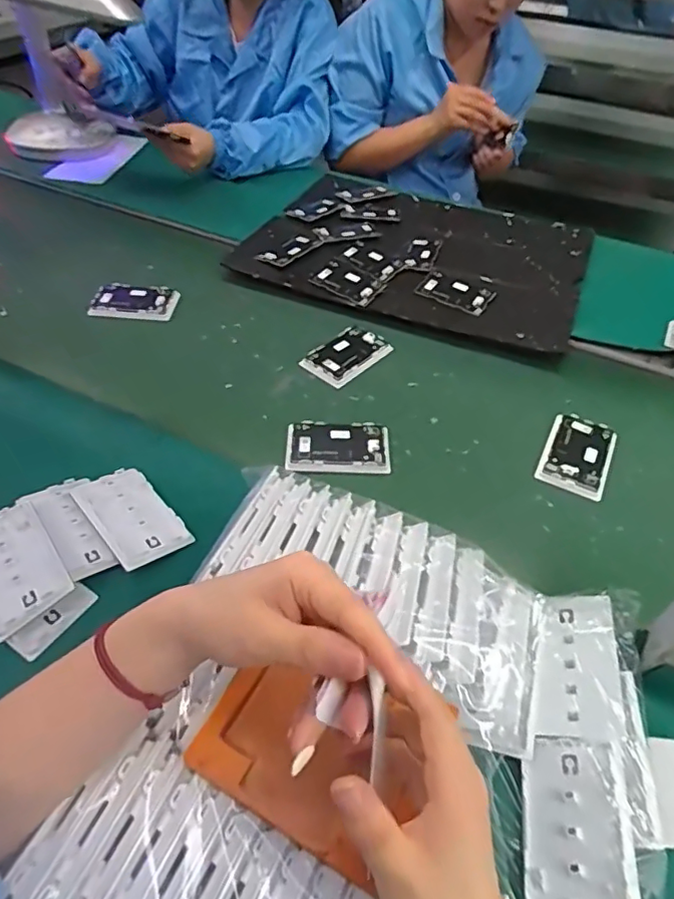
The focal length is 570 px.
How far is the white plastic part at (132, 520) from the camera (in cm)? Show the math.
Opposite edges: (103, 476), (162, 558)
True size ≈ 8.9 cm
Apparent size = √((162 − 103)² + (558 − 476)²) = 101 px
Depth = focal length × true size ÷ apparent size = 570 × 8.9 ÷ 101 = 50.2 cm
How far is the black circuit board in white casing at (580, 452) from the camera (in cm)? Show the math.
Opposite edges: (588, 420), (566, 491)
True size ≈ 8.0 cm
Apparent size = √((588 − 566)² + (491 − 420)²) = 74 px
Depth = focal length × true size ÷ apparent size = 570 × 8.0 ÷ 74 = 61.6 cm
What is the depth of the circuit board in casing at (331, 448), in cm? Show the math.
Opposite edges: (286, 446), (389, 449)
True size ≈ 10.9 cm
Apparent size = √((389 − 286)² + (449 − 446)²) = 103 px
Depth = focal length × true size ÷ apparent size = 570 × 10.9 ÷ 103 = 60.3 cm
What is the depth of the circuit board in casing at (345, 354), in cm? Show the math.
Opposite edges: (316, 377), (377, 334)
True size ≈ 9.3 cm
Apparent size = √((377 − 316)² + (377 − 334)²) = 75 px
Depth = focal length × true size ÷ apparent size = 570 × 9.3 ÷ 75 = 70.7 cm
